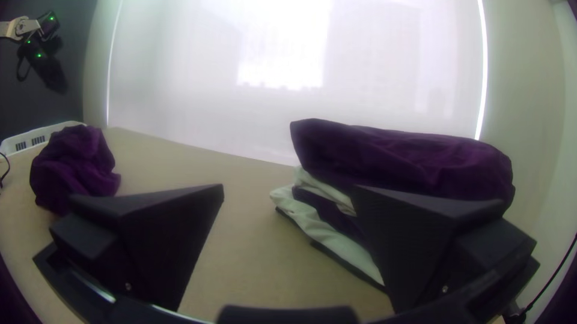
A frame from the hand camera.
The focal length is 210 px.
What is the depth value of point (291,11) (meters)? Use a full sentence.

The camera sees point (291,11) at a depth of 0.607 m.

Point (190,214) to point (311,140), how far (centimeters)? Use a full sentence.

The straight-line distance between point (190,214) and point (311,140) is 23.5 cm.

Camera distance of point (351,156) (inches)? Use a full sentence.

Point (351,156) appears at a camera distance of 9.7 in.

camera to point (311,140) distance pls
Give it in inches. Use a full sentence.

From where the picture was taken, point (311,140) is about 11.6 in away.

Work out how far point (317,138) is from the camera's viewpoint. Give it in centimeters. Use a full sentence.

Point (317,138) appears at a camera distance of 28.9 cm.

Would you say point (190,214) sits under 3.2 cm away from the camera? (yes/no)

No

